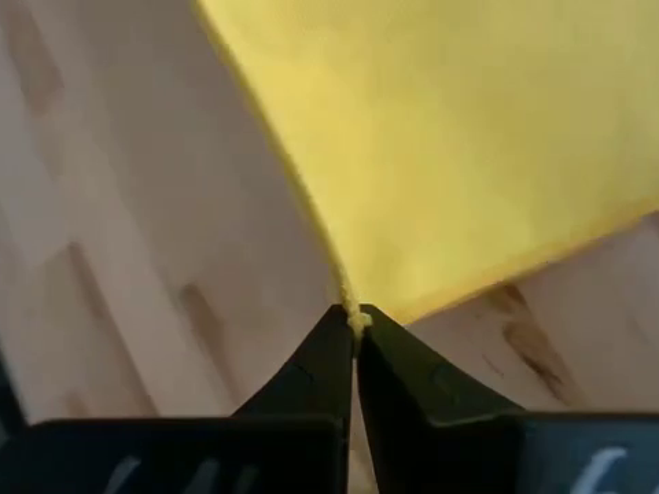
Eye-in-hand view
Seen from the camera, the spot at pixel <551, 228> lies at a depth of 0.150 metres.
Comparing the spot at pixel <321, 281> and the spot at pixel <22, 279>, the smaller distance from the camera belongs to the spot at pixel <321, 281>.
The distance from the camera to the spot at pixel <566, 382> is 0.153 metres.
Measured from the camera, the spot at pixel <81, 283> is 0.227 metres away.
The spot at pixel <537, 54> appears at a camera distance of 0.150 metres.
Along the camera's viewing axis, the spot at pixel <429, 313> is 0.165 metres out.
